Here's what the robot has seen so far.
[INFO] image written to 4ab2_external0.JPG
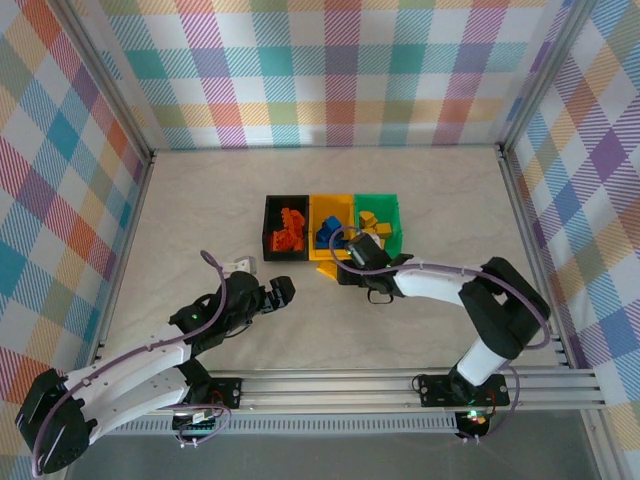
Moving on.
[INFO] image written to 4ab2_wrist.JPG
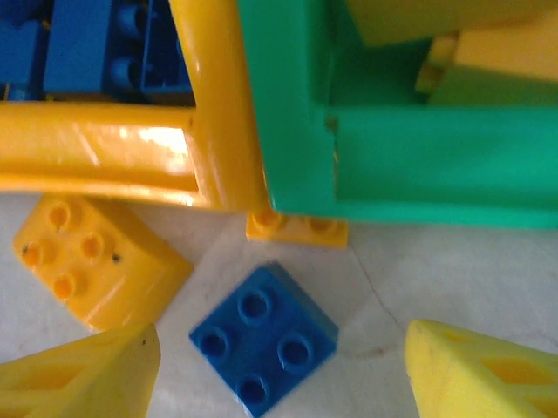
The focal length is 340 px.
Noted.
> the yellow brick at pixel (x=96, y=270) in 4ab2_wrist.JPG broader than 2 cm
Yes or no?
Yes.
